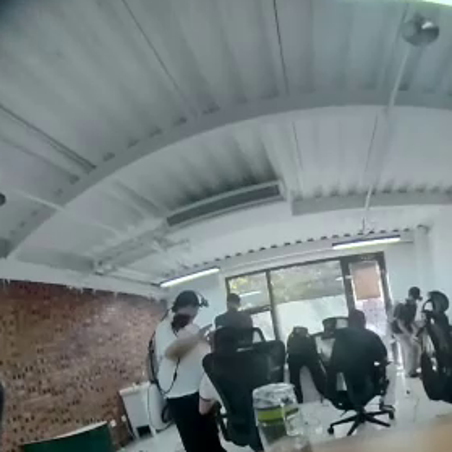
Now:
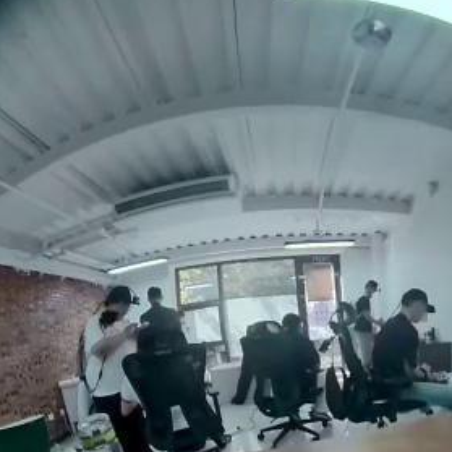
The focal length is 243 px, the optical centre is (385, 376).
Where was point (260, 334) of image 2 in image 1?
[328, 331]
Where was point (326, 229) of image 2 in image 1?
[371, 227]
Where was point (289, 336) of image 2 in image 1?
[359, 330]
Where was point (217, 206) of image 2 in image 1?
[267, 212]
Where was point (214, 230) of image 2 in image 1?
[263, 237]
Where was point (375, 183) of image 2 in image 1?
[419, 177]
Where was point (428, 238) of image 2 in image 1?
out of view
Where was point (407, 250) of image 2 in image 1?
out of view
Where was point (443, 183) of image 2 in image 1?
out of view
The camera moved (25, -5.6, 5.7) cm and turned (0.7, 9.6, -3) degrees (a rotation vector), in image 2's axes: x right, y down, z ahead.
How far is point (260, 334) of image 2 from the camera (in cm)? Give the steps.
Match in image 1: (328, 331)
Lens distortion: too large to triangulate
Depth ≈ 184.7 cm
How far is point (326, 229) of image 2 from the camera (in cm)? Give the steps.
Match in image 1: (371, 227)
Lens distortion: too large to triangulate
Depth ≈ 419.4 cm
